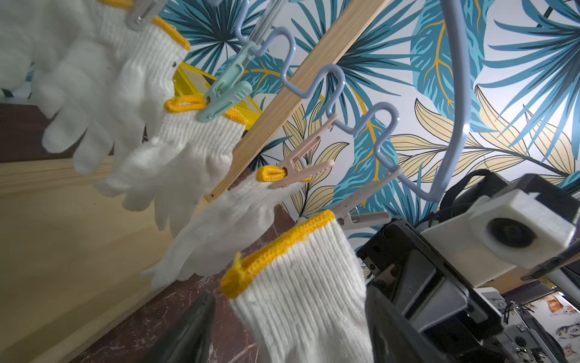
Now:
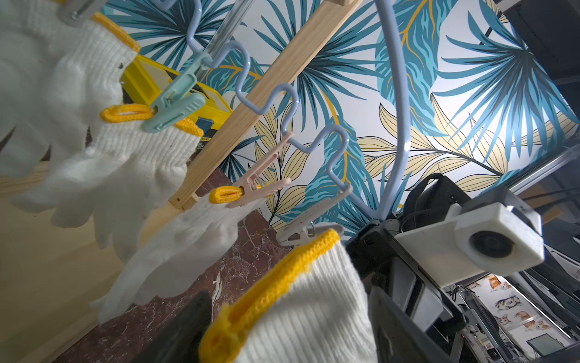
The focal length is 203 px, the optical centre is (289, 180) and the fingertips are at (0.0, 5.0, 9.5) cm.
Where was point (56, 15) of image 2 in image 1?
[124, 22]
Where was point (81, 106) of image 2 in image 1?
[141, 104]
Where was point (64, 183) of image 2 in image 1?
[133, 169]
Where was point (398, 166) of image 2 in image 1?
[451, 157]
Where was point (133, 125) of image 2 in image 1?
[189, 115]
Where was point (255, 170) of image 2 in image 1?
[297, 152]
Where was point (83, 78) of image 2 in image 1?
[143, 78]
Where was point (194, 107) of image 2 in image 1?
[242, 95]
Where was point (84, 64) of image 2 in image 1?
[144, 65]
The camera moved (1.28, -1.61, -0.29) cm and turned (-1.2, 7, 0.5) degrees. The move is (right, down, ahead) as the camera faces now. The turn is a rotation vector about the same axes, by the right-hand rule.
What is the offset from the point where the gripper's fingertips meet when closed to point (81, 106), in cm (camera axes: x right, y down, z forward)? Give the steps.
In image 1: (141, 104)
Lens distortion: small, but non-square pixels can throw off triangulation
Estimated depth ~ 16.8 cm
Right of the camera ~ -17.3 cm
Down from the camera ~ -5.8 cm
From the fingertips = (right, down, depth) - fingertips = (-17.3, -5.8, 16.8) - (0.0, 5.0, 9.5) = (-17.3, -10.8, 7.3) cm
Would the fingertips close on that exact spot? no
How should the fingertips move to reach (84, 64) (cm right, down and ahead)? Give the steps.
In image 1: (144, 65)
Lens distortion: small, but non-square pixels can throw off triangulation
Estimated depth ~ 16.1 cm
Right of the camera ~ -16.3 cm
Down from the camera ~ -8.7 cm
From the fingertips = (right, down, depth) - fingertips = (-16.3, -8.7, 16.1) - (0.0, 5.0, 9.5) = (-16.3, -13.7, 6.6) cm
Would the fingertips close on that exact spot? no
